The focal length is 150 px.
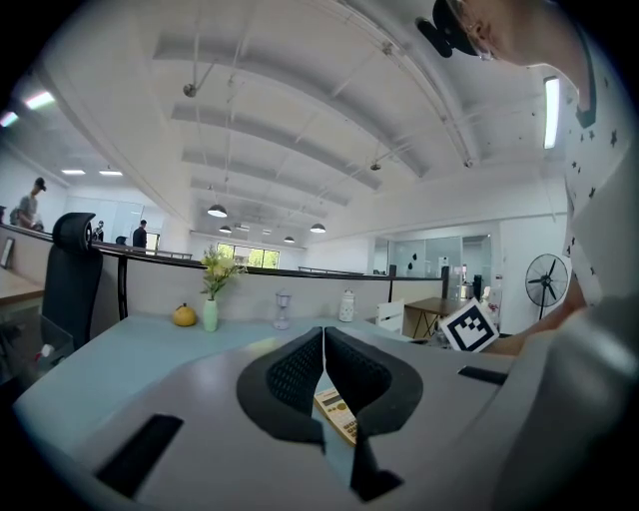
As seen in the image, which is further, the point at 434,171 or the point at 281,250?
the point at 281,250

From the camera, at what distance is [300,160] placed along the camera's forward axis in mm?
3469

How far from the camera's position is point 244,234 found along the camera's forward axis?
5599 millimetres

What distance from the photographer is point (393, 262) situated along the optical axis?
214.71 inches

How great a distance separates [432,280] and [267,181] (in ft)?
15.250

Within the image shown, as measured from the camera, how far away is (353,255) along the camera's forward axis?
5.068 m

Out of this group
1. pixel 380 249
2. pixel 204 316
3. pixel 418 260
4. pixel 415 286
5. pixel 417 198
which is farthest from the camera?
pixel 380 249

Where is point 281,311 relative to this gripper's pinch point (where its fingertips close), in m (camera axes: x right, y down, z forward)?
(-0.188, 0.218, 0.548)

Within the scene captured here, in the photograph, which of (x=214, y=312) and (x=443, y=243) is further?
(x=443, y=243)

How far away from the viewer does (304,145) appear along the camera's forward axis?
9.842 feet

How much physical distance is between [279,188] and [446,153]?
4621mm

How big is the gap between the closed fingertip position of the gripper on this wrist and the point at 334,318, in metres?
0.821

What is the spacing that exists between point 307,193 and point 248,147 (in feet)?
7.235

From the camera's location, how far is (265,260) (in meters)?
5.442

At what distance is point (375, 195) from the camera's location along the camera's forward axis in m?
4.514

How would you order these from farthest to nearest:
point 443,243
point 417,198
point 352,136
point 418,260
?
1. point 418,260
2. point 443,243
3. point 417,198
4. point 352,136

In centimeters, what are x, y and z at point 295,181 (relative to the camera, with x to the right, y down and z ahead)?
(-78.8, -227.5, 442.5)

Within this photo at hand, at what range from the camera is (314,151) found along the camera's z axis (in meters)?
3.133

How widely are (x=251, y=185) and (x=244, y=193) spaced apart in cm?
51.7

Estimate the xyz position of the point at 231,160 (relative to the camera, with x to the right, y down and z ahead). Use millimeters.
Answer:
(-2452, -2577, 3405)

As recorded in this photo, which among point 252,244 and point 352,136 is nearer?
point 352,136

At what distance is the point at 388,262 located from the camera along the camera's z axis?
17.468 ft

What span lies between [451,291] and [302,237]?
5748mm

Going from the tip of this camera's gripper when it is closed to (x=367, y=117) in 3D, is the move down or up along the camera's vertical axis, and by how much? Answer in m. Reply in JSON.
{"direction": "up", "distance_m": 2.453}

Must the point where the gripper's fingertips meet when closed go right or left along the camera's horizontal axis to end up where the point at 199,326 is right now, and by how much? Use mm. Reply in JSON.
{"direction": "left", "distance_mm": 497}

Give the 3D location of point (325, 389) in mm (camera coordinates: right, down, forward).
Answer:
(13, 315, 277)

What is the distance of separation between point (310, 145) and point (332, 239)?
354.2 cm
